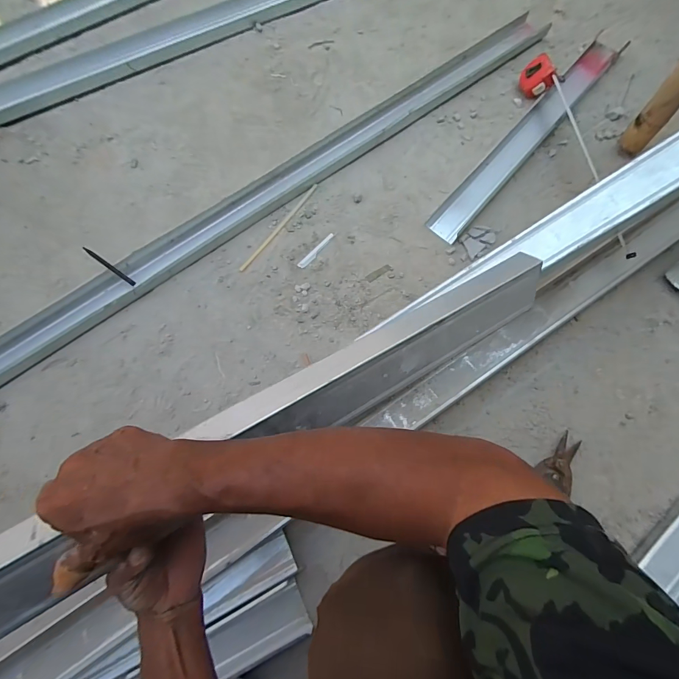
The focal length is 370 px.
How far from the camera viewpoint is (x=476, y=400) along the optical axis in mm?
672

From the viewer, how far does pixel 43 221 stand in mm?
808

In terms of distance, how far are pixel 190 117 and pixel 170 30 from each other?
1.192 ft

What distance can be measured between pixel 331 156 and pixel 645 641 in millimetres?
908

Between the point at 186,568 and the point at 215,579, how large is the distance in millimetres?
223

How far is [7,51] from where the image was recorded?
107.5 centimetres

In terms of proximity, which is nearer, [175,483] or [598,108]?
[175,483]

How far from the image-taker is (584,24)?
3.340ft

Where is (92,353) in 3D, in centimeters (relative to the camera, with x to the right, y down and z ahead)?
(-47.1, 2.8, 72.2)

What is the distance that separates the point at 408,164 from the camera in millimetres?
860

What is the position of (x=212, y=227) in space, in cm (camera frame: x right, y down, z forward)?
(-27.3, -24.3, 80.6)

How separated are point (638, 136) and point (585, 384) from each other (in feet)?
1.925

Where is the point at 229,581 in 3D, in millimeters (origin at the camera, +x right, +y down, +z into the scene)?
(-162, 358, 551)

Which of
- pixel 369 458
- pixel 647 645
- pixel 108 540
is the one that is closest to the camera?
pixel 647 645

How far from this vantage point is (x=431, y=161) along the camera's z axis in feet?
2.831

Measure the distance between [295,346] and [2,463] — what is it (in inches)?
21.01

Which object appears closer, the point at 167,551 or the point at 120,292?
the point at 167,551

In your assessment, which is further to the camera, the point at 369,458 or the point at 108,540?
the point at 108,540

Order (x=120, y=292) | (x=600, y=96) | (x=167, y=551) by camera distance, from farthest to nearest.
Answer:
1. (x=600, y=96)
2. (x=120, y=292)
3. (x=167, y=551)

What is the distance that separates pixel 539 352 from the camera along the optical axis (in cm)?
69.1

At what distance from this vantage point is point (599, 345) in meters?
0.692

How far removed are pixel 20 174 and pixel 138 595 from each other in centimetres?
98.7

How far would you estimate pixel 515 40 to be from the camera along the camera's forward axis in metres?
0.971
